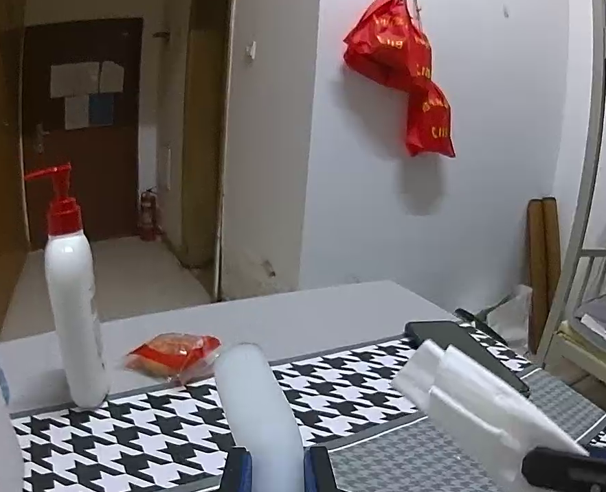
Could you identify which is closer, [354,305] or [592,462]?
[592,462]

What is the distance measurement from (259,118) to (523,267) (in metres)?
1.609

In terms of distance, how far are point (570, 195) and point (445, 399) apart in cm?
242.1

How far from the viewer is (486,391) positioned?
0.175 metres

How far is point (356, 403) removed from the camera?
34.9 centimetres

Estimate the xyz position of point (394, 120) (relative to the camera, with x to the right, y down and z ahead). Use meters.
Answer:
(0.332, -0.475, 1.497)

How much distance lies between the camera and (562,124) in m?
2.051

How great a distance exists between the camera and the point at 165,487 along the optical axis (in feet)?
0.777

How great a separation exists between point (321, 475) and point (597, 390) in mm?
1878

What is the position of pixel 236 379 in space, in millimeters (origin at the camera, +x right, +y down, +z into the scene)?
(-23, 47, 142)

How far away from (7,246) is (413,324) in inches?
109.77

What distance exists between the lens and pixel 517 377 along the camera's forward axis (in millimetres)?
392

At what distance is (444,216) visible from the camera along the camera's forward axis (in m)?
1.748

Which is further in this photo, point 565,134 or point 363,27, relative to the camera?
point 565,134

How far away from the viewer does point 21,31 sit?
265.4 centimetres

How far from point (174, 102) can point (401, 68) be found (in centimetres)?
208.1

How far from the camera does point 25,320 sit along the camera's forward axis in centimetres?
199.8

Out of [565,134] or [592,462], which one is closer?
[592,462]

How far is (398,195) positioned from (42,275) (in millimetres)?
2517

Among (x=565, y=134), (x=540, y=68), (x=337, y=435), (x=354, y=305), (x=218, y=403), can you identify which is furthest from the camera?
(x=565, y=134)

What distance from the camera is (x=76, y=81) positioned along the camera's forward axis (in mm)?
3102

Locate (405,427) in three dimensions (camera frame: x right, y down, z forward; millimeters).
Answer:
(88, 148, 322)

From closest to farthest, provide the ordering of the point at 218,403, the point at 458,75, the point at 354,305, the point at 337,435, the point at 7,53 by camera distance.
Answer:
the point at 337,435 → the point at 218,403 → the point at 354,305 → the point at 458,75 → the point at 7,53
